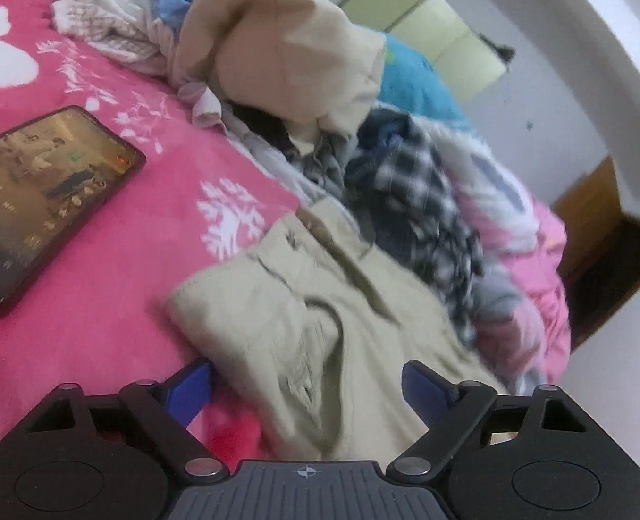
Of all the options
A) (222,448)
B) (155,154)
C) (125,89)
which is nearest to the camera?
(222,448)

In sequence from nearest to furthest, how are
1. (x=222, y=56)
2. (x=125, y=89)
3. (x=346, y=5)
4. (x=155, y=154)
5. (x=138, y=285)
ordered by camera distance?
(x=138, y=285), (x=155, y=154), (x=125, y=89), (x=222, y=56), (x=346, y=5)

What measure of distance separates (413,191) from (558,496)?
51.5cm

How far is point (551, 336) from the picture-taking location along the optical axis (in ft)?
3.356

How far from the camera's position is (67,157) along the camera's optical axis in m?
0.151

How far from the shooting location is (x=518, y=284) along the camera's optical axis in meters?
0.810

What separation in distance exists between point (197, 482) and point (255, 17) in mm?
439

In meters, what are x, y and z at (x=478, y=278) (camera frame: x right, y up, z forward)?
(0.305, -0.032, 0.630)

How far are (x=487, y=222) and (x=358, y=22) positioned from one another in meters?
1.860

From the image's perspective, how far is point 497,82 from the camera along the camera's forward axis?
2179 millimetres

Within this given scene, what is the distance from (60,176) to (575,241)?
9.815ft

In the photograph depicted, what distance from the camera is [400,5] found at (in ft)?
5.796

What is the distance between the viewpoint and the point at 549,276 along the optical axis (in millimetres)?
944

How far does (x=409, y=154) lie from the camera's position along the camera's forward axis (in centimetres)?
54.0

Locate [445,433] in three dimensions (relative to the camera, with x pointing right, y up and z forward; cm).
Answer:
(3.0, -4.0, 7.2)

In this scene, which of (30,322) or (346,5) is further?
(346,5)

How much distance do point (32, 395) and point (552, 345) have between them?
1.379 meters

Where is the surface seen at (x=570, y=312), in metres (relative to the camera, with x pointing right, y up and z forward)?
(1.938, -0.367, 2.206)

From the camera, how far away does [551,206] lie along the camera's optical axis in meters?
2.246

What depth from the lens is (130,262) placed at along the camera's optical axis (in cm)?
15.6

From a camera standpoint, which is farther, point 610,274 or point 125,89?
point 610,274

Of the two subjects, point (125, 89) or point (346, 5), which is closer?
point (125, 89)

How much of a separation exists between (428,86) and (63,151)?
0.817 metres
